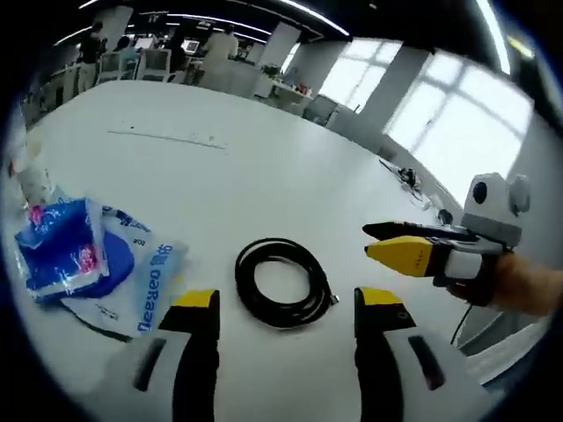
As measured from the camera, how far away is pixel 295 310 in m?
0.17

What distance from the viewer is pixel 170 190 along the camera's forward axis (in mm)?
223

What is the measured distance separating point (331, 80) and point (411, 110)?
2.26 m

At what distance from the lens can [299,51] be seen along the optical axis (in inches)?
165.40

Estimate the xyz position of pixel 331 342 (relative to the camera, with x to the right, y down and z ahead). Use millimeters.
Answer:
(50, 151, 168)

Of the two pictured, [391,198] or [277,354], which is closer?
[277,354]

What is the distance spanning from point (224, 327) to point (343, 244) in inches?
9.04

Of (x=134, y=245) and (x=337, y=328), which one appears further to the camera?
(x=337, y=328)

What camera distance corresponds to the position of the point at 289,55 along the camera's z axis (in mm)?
4236

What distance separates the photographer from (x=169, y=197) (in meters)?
0.21

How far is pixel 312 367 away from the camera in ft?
0.45

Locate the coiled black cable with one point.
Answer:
(281, 281)

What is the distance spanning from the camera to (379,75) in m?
2.23

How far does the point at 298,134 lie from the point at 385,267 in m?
0.55

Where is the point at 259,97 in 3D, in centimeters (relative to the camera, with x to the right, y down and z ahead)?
(-78.5, -309.2, 440.0)

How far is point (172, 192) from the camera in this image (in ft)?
0.73

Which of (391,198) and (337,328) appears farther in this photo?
(391,198)

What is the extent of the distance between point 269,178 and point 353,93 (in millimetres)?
3455
